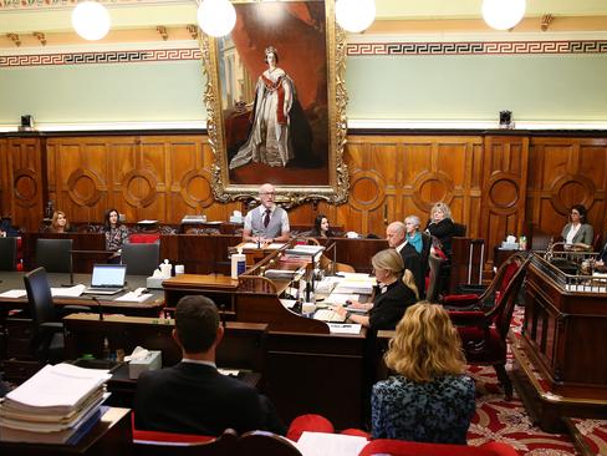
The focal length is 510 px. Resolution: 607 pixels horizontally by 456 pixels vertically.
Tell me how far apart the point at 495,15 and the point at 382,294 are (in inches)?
102

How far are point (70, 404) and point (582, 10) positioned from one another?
28.2 ft

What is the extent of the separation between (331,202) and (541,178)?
11.6 feet

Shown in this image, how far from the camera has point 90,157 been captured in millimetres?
9818

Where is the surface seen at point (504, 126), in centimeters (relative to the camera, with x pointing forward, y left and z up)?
(834, -330, 167)

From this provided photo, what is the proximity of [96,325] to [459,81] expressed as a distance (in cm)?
720

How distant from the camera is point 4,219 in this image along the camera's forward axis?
8855 millimetres

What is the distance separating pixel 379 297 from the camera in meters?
3.79

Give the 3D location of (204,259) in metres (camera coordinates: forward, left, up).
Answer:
(8.26, 1.57, -0.51)

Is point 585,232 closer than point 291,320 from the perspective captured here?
No

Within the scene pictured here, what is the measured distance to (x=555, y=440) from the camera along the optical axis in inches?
149

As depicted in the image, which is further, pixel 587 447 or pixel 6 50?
pixel 6 50

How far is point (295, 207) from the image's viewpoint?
9.12m

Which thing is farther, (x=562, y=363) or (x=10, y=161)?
(x=10, y=161)

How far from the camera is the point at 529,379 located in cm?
447

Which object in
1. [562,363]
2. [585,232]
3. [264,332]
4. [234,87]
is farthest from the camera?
[234,87]

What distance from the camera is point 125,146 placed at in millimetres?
9675

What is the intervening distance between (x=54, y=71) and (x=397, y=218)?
7005mm

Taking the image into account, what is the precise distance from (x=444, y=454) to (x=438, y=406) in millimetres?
404

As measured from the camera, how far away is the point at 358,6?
5124 mm

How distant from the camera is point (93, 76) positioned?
32.0ft

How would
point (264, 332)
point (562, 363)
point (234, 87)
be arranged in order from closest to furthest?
point (264, 332) < point (562, 363) < point (234, 87)

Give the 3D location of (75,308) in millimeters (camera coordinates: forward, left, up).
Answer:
(4676, 2037, -717)
